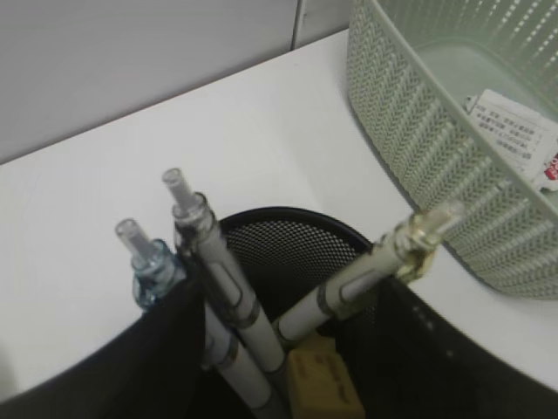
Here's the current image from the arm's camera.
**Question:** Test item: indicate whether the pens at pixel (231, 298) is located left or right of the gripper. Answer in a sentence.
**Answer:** With the gripper as reference, the pens at pixel (231, 298) sits to the left.

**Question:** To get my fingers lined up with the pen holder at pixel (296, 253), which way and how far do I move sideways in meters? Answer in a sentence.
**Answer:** The TCP must translate sideways to align with the pen holder at pixel (296, 253), by 0.004 meters right.

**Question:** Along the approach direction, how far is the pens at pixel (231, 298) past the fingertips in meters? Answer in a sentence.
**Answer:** Looking down the gripper's axis, the fingertips are behind the pens at pixel (231, 298) by 0.018 meters.

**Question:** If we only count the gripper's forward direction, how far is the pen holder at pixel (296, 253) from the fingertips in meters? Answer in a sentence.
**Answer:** In the pointing direction, the distance still to close between the jaws and the pen holder at pixel (296, 253) is 0.043 meters.

